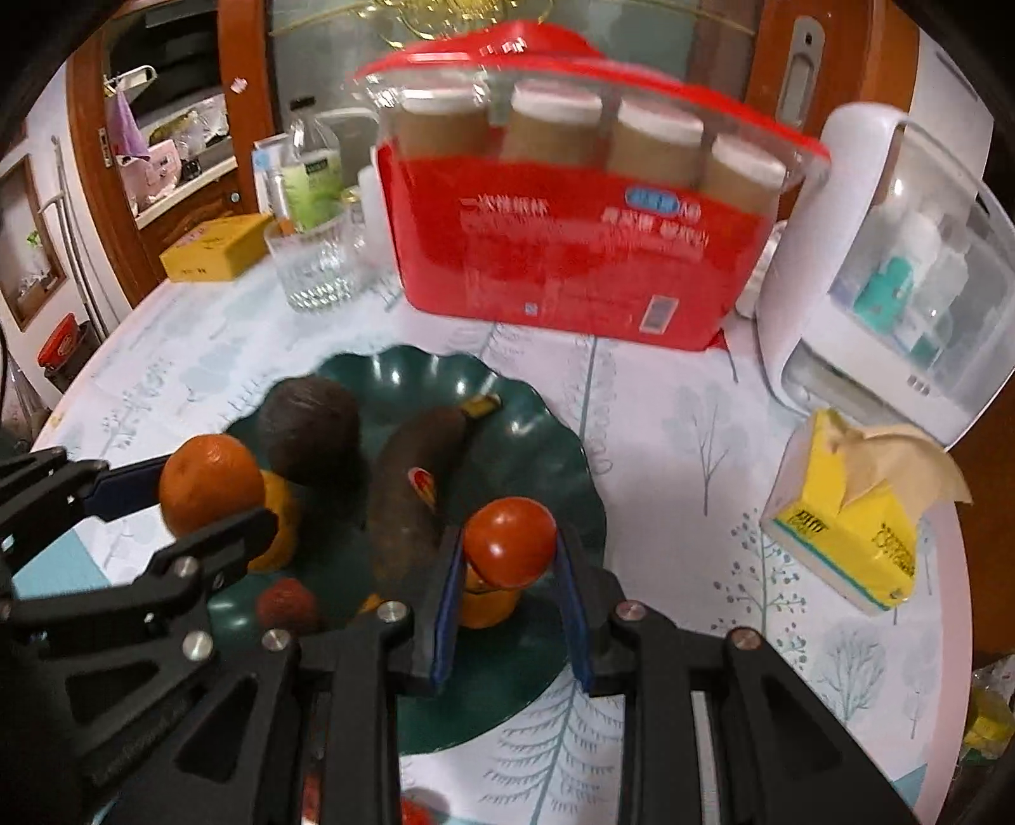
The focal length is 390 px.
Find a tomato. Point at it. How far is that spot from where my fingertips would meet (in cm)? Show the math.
Where the fingertips would meet: at (512, 543), depth ≈ 12.9 cm
Tomato: at (509, 539), depth ≈ 10.6 cm
Ahead = object depth - fingertip depth = 10.6 - 12.9 = -2.3 cm
Right of the fingertips ≈ -0.1 cm
Down from the fingertips ≈ -0.8 cm
Straight-line distance = sqrt(ahead^2 + right^2 + down^2) = sqrt((-2.3)^2 + (-0.1)^2 + (-0.8)^2) = 2.4 cm
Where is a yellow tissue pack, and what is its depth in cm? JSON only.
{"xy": [833, 462], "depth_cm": 18.1}
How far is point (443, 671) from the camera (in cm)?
7.0
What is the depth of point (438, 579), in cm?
9.2
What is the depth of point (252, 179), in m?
0.40
